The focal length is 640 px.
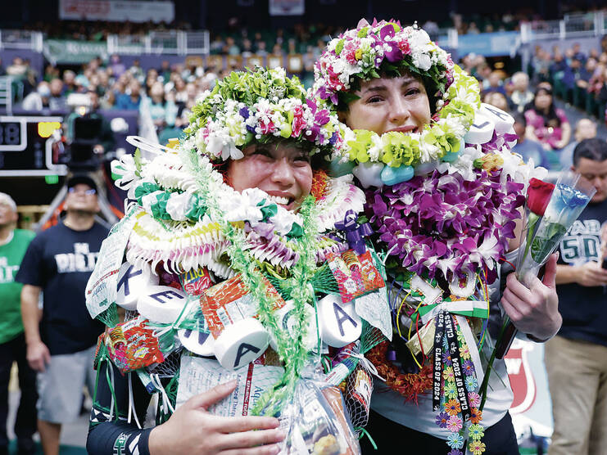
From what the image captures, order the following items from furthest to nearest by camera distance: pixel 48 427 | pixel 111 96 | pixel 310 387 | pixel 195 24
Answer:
pixel 195 24 > pixel 111 96 > pixel 48 427 > pixel 310 387

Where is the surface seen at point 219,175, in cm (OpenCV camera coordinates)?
(-21, -13, 158)

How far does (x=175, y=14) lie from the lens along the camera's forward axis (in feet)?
81.8

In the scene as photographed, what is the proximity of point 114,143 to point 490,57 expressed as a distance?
15.4 meters

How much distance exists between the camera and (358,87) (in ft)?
6.21

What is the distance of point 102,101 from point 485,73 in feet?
28.0

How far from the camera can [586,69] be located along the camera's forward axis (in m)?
14.7

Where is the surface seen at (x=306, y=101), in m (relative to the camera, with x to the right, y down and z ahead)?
(0.01, -0.31, 1.60)

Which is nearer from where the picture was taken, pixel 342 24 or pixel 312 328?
pixel 312 328

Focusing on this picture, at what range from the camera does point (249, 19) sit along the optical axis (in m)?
25.4

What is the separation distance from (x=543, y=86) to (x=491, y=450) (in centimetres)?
723

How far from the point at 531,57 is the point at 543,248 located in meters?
18.0

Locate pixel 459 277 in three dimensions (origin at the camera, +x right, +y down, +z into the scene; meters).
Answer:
(0.43, 0.14, 1.78)

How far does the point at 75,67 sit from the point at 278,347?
20749 millimetres

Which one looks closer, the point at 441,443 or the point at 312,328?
the point at 312,328

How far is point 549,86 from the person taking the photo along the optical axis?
8342 millimetres

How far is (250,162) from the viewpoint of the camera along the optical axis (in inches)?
61.2

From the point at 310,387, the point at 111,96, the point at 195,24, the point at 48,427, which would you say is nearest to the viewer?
the point at 310,387

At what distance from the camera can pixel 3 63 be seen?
1733 centimetres

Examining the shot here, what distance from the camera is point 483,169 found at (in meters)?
1.87

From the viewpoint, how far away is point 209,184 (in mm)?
1557

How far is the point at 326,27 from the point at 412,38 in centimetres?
2290

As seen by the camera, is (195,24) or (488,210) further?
(195,24)
